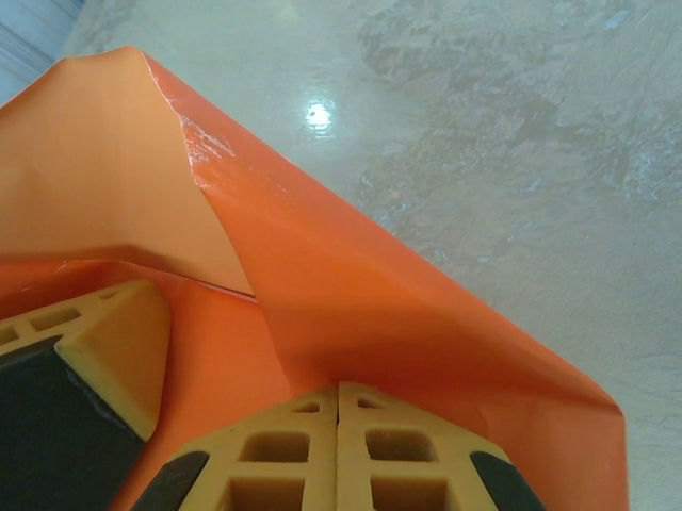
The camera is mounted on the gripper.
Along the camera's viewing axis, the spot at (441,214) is 26.1 cm out.
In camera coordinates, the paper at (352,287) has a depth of 7.8 cm.
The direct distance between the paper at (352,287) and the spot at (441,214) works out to 19.5 cm.
